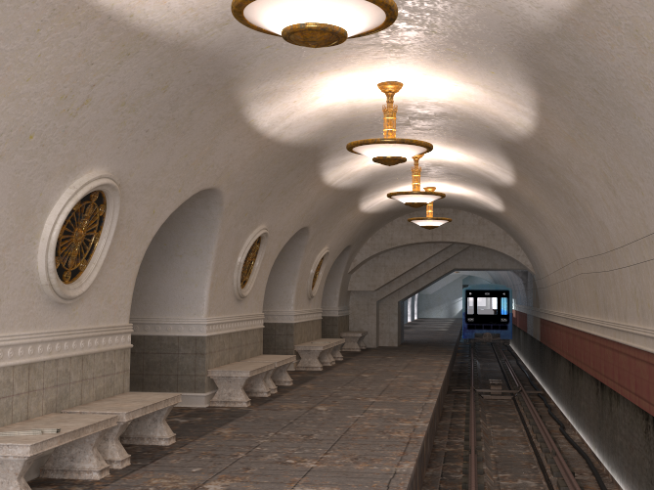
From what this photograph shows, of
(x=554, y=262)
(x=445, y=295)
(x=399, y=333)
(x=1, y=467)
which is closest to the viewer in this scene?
(x=1, y=467)

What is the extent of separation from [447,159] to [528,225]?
3891 mm

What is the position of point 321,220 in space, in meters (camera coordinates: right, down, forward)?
(-0.11, -0.49, 17.30)

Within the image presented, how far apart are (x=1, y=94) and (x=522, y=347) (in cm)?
3088

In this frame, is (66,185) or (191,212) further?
(191,212)

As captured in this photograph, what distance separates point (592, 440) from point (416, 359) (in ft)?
23.5

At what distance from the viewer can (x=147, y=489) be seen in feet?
22.9

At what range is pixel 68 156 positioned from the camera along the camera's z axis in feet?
23.5

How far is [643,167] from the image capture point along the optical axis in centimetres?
747

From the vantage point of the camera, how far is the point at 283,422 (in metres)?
10.7

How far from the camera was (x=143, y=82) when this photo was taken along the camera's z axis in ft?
23.9

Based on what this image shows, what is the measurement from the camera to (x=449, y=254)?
25710mm

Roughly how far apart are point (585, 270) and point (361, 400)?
4175mm

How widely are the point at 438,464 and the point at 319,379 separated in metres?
3.36

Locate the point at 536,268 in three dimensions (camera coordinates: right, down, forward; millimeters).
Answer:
(5529, 620, 22687)

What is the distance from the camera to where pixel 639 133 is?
6.94m

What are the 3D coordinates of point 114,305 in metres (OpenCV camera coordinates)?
(-2.18, 0.62, 9.03)

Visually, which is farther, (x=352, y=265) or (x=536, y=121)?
(x=352, y=265)

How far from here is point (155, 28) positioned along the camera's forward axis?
6.64 metres

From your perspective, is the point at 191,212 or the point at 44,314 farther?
the point at 191,212

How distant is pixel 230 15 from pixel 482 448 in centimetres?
994

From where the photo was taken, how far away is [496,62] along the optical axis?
26.8ft

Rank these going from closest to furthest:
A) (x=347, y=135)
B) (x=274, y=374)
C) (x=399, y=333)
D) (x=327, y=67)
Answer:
(x=327, y=67)
(x=347, y=135)
(x=274, y=374)
(x=399, y=333)
